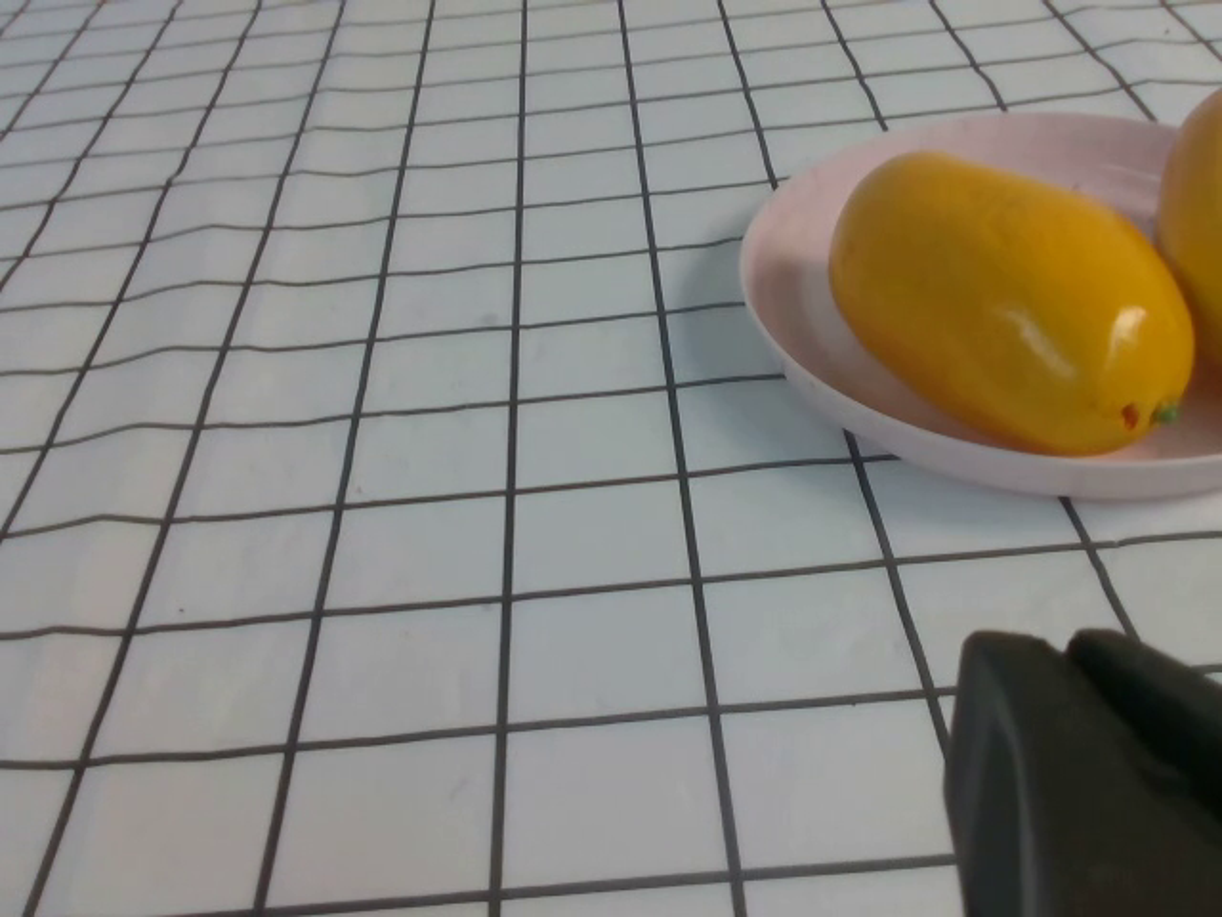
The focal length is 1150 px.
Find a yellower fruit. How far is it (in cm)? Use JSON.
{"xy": [1007, 295], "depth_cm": 28.5}
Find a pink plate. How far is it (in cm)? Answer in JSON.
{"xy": [1104, 157], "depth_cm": 40.0}
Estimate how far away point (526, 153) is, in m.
0.476
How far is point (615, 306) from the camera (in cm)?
38.6
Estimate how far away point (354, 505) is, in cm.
32.8
